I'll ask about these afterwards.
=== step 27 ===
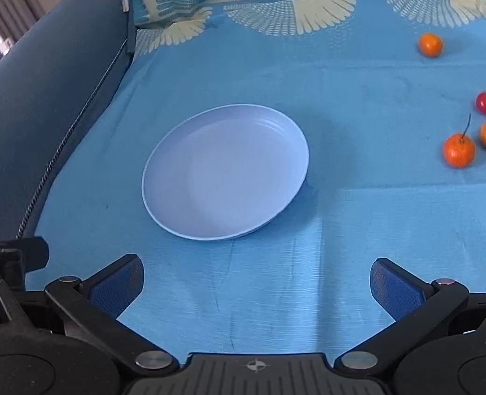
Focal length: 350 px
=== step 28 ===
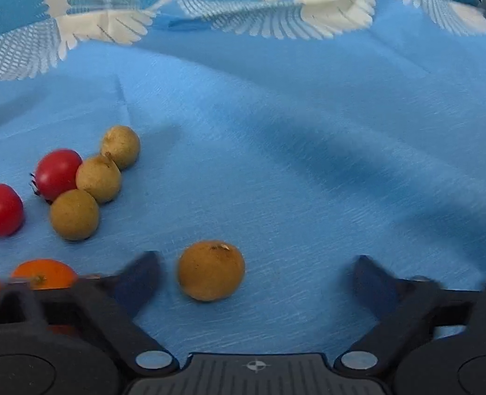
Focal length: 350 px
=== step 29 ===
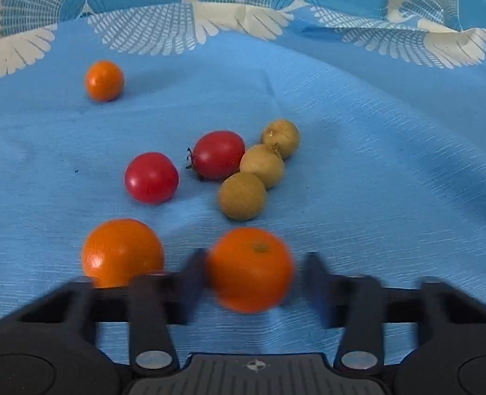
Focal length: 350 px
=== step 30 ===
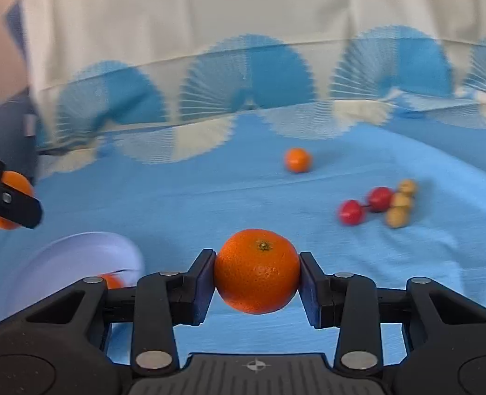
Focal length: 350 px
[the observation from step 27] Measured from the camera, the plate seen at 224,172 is 41.4 centimetres away.
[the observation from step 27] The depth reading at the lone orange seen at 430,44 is 41.7 centimetres.
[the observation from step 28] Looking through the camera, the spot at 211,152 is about 20.5 centimetres away.
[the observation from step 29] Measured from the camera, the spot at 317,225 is 18.1 centimetres away.
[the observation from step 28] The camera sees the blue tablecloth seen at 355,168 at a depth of 16.9 centimetres.
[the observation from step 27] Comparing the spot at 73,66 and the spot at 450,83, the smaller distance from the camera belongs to the spot at 450,83.
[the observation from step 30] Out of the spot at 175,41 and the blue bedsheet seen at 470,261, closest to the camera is the blue bedsheet seen at 470,261.
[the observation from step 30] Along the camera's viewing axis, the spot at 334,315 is 9.3 centimetres out.
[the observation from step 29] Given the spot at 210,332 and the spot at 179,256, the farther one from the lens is the spot at 179,256.
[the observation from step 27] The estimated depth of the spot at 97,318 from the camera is 7.3 centimetres.
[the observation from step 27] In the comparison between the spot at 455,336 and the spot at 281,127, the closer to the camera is the spot at 455,336.
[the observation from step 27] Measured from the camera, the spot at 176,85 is 55.8 centimetres away.
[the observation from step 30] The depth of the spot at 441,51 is 54.5 centimetres.
